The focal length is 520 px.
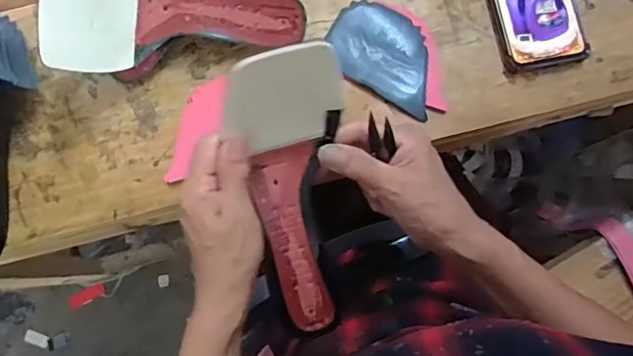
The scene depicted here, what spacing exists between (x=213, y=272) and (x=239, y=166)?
7.5 centimetres

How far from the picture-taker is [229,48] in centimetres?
50.3

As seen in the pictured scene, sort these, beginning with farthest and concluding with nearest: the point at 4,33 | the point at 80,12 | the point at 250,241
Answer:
the point at 4,33
the point at 80,12
the point at 250,241

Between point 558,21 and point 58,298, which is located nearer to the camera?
point 558,21

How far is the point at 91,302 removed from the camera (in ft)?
3.667

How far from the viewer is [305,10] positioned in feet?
1.703

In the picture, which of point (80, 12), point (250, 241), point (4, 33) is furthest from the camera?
point (4, 33)

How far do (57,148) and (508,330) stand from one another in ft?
1.378

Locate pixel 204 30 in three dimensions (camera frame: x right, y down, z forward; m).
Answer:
(-0.105, -0.138, 0.480)

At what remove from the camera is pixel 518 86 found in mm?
511

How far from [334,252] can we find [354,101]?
0.183 metres

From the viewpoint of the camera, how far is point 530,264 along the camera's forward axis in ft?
1.305

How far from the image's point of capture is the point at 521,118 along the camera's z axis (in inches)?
20.16

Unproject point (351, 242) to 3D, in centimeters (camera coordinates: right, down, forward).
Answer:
(4.1, 7.5, 60.4)

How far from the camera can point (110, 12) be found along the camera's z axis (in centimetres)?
44.4

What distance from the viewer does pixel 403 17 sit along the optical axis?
0.516 m

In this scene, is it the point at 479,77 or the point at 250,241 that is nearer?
the point at 250,241

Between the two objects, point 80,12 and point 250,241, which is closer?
point 250,241

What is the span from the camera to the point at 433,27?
521 mm

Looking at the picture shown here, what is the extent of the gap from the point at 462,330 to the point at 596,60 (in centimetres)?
32.7

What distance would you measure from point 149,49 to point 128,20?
3.2 centimetres

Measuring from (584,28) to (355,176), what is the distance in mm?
302

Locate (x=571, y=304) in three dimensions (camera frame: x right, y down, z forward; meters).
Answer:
(0.190, 0.095, 0.396)
